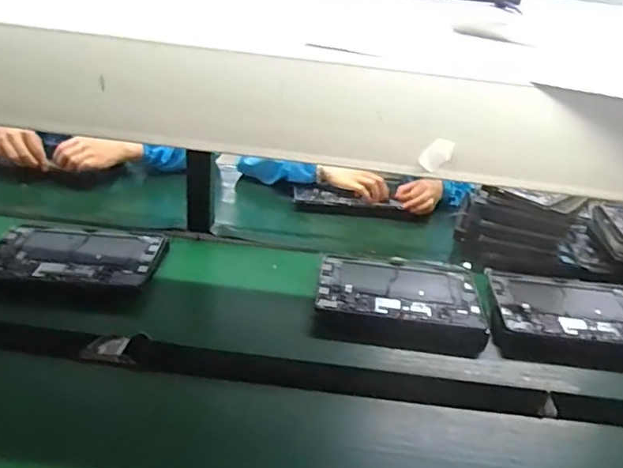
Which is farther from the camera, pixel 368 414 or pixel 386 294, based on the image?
pixel 386 294

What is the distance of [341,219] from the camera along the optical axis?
3.914 ft

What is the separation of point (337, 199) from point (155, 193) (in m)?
0.436

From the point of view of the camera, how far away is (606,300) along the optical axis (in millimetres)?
937

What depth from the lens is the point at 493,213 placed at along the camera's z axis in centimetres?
102.7

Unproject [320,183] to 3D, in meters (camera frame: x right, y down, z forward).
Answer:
(0.019, -0.113, 1.283)

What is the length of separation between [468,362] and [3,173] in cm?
95.8

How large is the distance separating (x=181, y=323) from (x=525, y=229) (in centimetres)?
62.8

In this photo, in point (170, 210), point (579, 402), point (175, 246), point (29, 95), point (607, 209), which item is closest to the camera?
point (29, 95)

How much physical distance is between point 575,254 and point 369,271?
0.394 m

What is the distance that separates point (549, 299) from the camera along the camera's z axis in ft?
3.037

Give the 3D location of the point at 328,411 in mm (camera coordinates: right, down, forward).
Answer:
(23, 232, 750)

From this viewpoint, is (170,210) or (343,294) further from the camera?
(170,210)

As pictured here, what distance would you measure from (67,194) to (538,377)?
0.990 m

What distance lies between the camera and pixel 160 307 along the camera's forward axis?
844mm

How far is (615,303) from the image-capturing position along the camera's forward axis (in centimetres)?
92.9

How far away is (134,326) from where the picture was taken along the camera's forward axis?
2.734 feet

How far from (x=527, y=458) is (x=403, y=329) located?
0.236 metres

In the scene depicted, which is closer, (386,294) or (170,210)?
(386,294)

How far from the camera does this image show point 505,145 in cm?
26.3

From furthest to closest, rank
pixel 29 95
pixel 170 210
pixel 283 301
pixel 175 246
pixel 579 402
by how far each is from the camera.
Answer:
pixel 170 210 > pixel 175 246 > pixel 283 301 > pixel 579 402 > pixel 29 95

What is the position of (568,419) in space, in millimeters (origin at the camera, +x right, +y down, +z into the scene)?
(325, 235, 723)

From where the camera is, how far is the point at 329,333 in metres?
0.857
